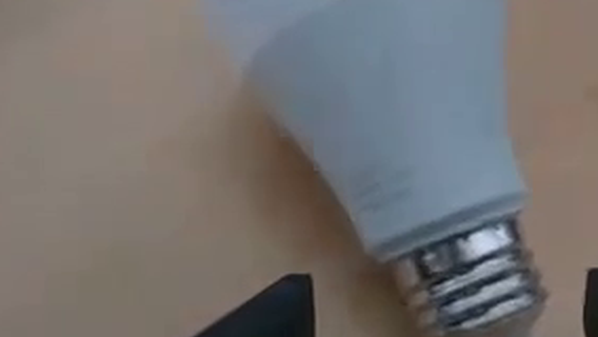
### What depth does the camera see the spot at (264, 268) at, in mm?
Approx. 136 millimetres

### What's the range from the camera to the spot at (356, 110), in mm?
Approx. 115 millimetres

### Can you tell how far the spot at (49, 150) is from the camera, in mm?
Approx. 149 millimetres

### Distance of the spot at (272, 316) from the lens, in mm?
Approx. 88 millimetres

### How much distance separates the camera from the spot at (169, 22), in mm?
Approx. 167 millimetres

